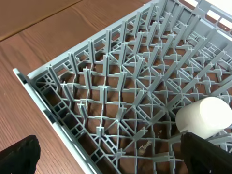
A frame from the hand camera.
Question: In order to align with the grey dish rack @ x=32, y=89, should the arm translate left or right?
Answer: left

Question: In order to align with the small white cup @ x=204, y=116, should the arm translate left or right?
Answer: right

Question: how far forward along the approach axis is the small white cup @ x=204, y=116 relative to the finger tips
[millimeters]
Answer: 148mm

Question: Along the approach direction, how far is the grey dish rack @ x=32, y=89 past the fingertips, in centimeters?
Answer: 18.0cm

